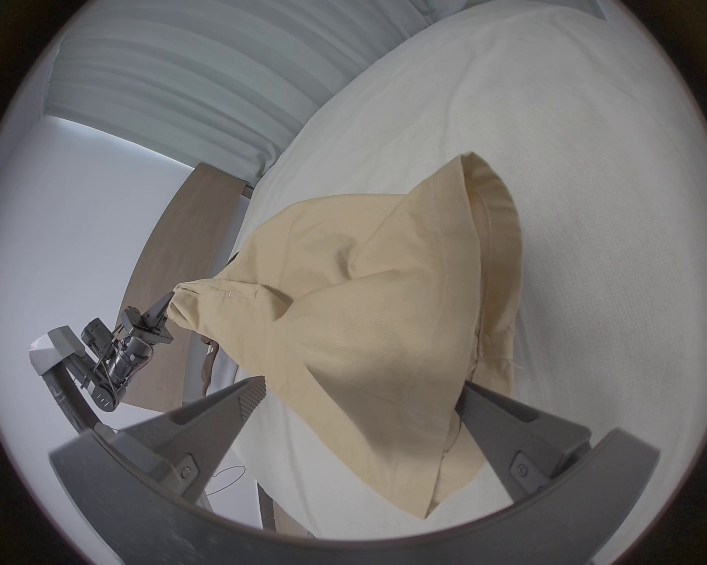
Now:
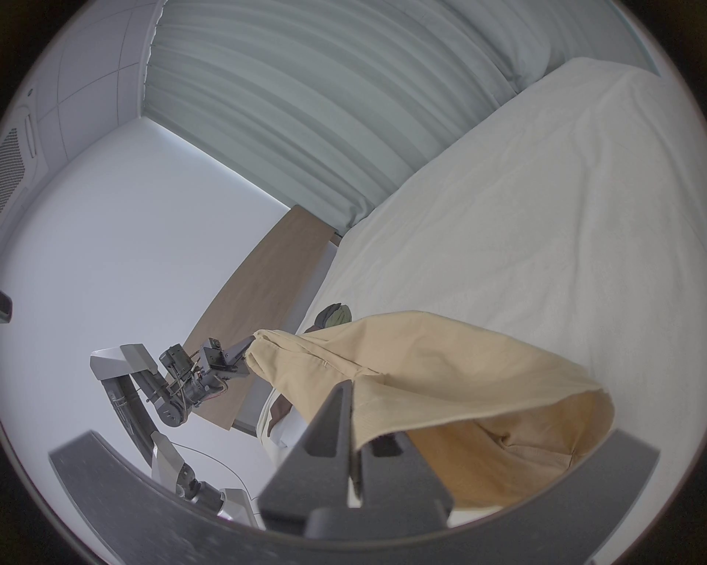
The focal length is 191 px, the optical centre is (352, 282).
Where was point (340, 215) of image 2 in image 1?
[248, 165]
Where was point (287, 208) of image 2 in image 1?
[191, 168]
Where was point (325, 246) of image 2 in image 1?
[237, 201]
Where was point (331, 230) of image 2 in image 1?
[242, 183]
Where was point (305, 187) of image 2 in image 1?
[207, 141]
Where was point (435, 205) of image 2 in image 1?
[328, 128]
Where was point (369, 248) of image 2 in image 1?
[273, 189]
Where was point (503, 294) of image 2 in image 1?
[369, 176]
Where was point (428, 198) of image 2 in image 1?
[325, 125]
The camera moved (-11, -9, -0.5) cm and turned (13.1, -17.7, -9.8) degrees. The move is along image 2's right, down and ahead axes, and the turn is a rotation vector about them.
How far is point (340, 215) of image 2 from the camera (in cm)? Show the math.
Same point in image 1: (248, 165)
Lens distortion: too large to triangulate
Depth ≈ 137.4 cm
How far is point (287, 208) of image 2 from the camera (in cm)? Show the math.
Same point in image 1: (191, 168)
Lens distortion: too large to triangulate
Depth ≈ 144.7 cm
